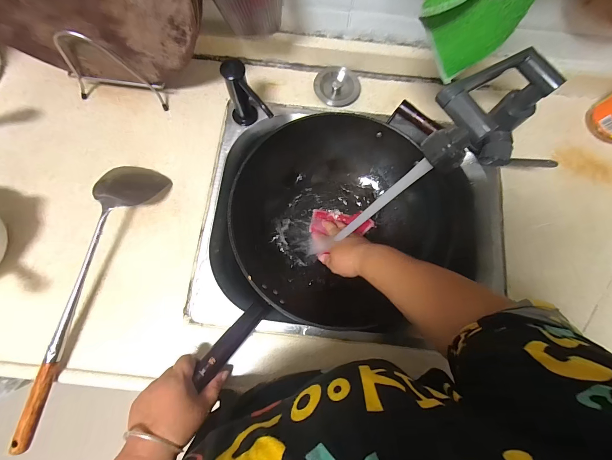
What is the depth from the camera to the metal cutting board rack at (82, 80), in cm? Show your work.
Edge pixels: (52, 36), (168, 111)
Real span parallel to the image plane ≈ 22.6 cm
Apparent span = √((168 - 52)² + (111 - 36)²) = 138 px
Focal length ≈ 280 px
Depth = focal length · real span / apparent span = 280 · 22.6 / 138 = 45.9 cm
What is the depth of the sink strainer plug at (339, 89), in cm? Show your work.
Edge pixels: (313, 87), (361, 87)
Real span parallel to the image plane ≈ 9.0 cm
Apparent span = 361 - 313 = 48 px
Depth = focal length · real span / apparent span = 280 · 9.0 / 48 = 52.5 cm
